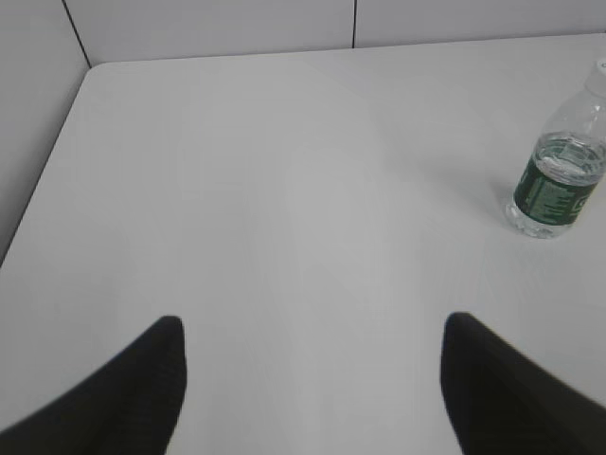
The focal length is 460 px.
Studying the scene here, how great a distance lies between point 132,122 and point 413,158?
368 millimetres

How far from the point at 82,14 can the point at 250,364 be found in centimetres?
57.5

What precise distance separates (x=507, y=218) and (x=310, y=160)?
225 mm

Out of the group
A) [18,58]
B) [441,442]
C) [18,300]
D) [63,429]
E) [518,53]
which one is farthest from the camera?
[518,53]

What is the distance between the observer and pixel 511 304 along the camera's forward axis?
0.41m

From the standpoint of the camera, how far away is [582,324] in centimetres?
39.4

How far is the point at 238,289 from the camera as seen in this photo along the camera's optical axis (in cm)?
43.3

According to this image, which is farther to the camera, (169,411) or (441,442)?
(441,442)

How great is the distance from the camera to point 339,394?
14.30 inches

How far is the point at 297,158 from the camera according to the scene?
55.6cm

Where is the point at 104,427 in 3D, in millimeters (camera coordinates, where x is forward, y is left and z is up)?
(73, 31, -33)

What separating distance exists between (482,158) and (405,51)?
0.26 metres

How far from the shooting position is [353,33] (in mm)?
714

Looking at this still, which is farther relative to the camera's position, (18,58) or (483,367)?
(18,58)

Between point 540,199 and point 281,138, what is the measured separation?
30.1 centimetres

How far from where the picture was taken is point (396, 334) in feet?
1.30

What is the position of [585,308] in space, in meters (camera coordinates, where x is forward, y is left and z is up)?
(0.404, -0.243, -0.083)

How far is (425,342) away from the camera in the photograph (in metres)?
0.39

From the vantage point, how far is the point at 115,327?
412 mm

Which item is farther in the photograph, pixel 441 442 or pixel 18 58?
pixel 18 58

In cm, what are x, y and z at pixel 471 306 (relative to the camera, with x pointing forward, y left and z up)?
(41.1, -14.7, -8.3)

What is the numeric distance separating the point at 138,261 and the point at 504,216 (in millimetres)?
371

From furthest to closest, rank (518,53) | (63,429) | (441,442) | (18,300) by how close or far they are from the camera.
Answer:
(518,53)
(18,300)
(441,442)
(63,429)
